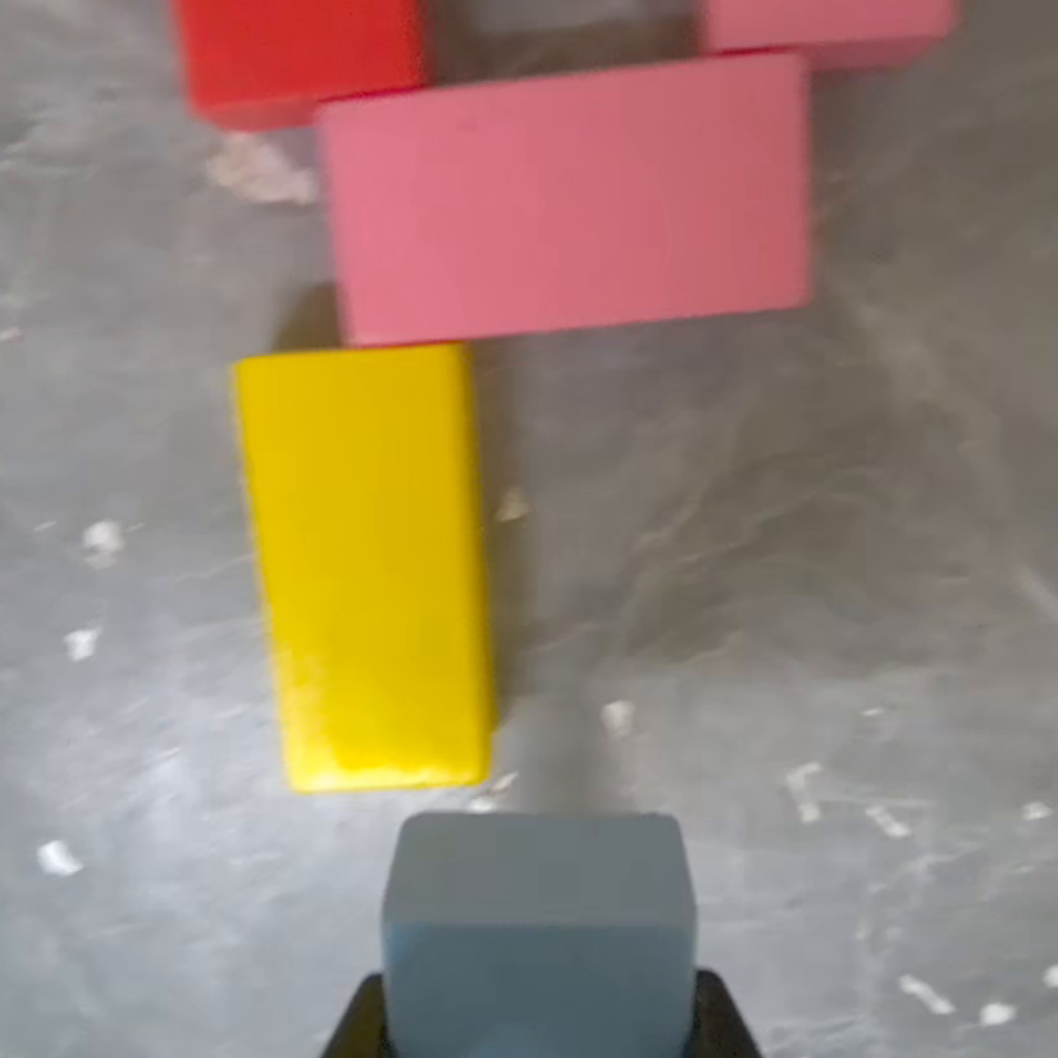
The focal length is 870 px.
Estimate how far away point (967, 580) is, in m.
0.136
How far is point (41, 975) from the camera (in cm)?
15.7
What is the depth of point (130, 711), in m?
0.145
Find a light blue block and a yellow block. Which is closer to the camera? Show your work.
Light blue block: pixel (538, 899), depth ~ 7.9 cm
Yellow block: pixel (366, 566), depth ~ 12.3 cm
Compare the depths: 7.9 < 12.3
Closer to the camera: light blue block
